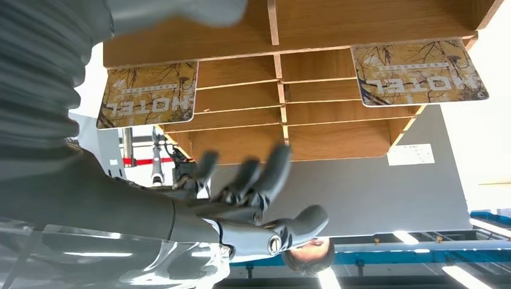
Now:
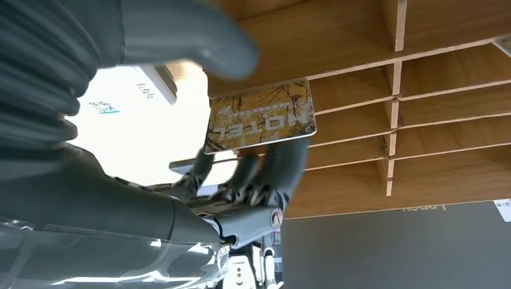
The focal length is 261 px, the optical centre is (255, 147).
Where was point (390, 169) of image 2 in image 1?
[285, 132]
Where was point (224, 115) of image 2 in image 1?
[118, 90]
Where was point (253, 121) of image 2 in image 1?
[143, 101]
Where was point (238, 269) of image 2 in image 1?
hidden
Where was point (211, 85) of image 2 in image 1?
[106, 55]
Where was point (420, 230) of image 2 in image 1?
[323, 171]
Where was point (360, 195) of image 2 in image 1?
[266, 148]
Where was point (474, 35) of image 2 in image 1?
[335, 41]
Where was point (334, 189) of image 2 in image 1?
[245, 142]
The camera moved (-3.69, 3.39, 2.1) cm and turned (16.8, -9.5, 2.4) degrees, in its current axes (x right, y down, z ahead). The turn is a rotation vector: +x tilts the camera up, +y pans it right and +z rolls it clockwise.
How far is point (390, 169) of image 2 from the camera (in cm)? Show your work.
Match in image 1: (285, 132)
Lens distortion: small
With the camera's turn undone = (285, 132) rotated by (-16.8, 9.5, -2.4) degrees = (333, 208)
Parallax in x = 333 - 390 = -57 px
Pixels from centre = 333 - 255 = 78 px
Depth = (focal length * move right - pixels from centre * move ahead) / parallax = (261 * (-3.69) - 78 * 2.1) / (-57) = (-963.09 - 163.8) / (-57) = -1126.89 / (-57) = 19.8 cm
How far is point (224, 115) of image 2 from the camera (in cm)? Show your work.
Match in image 1: (118, 90)
Lens distortion: small
With the camera's turn undone = (118, 90) rotated by (-16.8, 9.5, -2.4) degrees = (171, 173)
Parallax in y = 173 - 115 = 58 px
Pixels from centre = 173 - 147 = 26 px
Depth = (focal length * move down - pixels from centre * move ahead) / parallax = (261 * 3.39 - 26 * 2.1) / 58 = (884.79 - 54.6) / 58 = 830.19 / 58 = 14.3 cm
